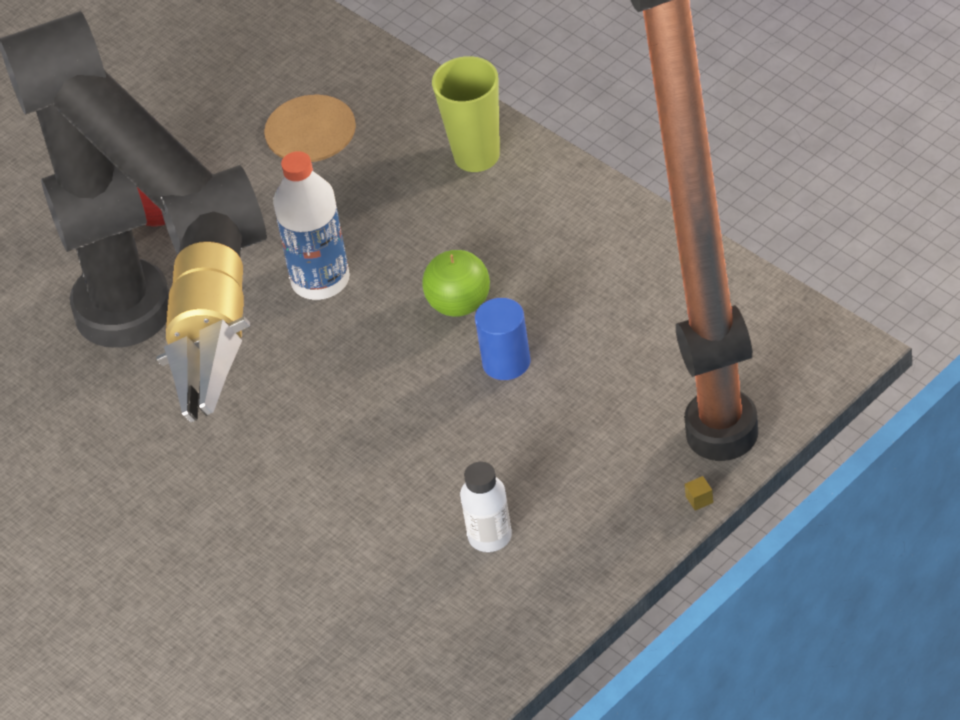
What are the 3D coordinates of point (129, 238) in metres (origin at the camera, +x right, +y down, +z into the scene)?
(-0.359, -0.124, 3.799)

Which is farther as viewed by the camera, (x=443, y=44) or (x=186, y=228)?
(x=443, y=44)

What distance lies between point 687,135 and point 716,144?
155.7 cm

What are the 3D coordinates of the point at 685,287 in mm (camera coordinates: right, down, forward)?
(196, -69, 3541)

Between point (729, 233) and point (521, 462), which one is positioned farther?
point (729, 233)

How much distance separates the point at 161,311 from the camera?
386.2 centimetres

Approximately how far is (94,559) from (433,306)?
0.443 meters

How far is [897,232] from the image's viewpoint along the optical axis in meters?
4.815

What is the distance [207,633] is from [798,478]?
3.824 ft

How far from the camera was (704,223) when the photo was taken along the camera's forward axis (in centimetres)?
347.3

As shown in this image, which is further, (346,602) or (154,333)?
(154,333)

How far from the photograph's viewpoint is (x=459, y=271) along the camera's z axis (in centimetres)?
380.2

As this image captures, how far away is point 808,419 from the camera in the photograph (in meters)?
3.705

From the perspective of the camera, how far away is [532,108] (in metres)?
5.035

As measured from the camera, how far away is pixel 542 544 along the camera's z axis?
11.933 ft

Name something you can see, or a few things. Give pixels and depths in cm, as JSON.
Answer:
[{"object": "block", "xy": [698, 493], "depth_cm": 363.2}, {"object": "coaster", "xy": [310, 127], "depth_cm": 404.6}]

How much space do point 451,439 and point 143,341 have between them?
0.360m

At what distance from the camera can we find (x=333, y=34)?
4.144 metres
